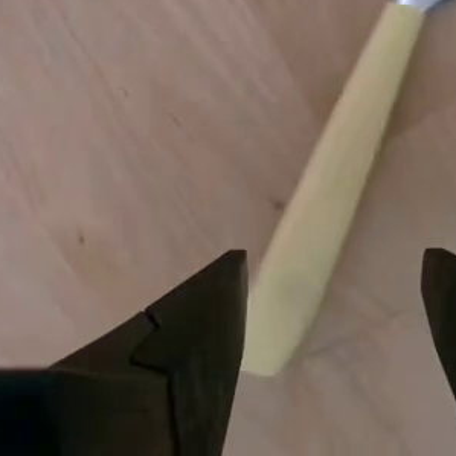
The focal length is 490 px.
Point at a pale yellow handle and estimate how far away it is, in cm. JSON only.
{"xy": [319, 214], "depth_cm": 13.9}
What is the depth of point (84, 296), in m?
0.161
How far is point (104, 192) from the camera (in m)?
0.151
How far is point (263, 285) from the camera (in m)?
0.143
